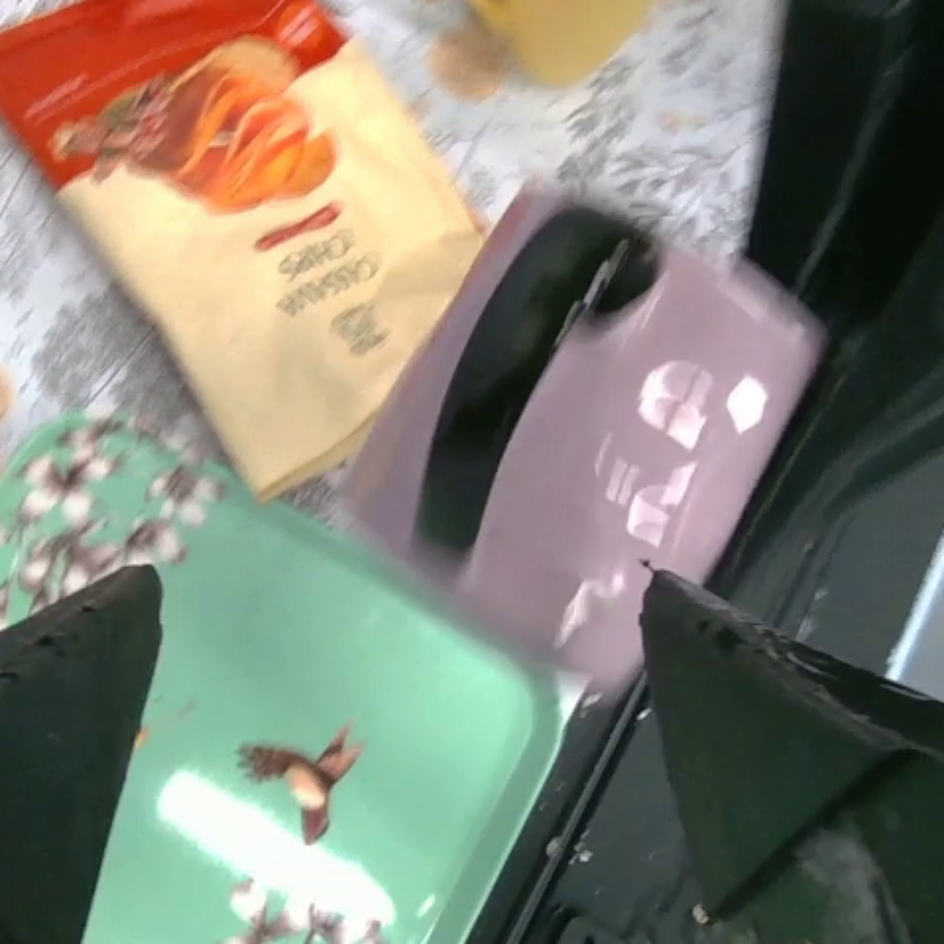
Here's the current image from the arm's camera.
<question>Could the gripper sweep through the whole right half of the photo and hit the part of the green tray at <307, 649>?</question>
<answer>No.</answer>
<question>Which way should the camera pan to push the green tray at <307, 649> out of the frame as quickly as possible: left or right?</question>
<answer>Right.</answer>
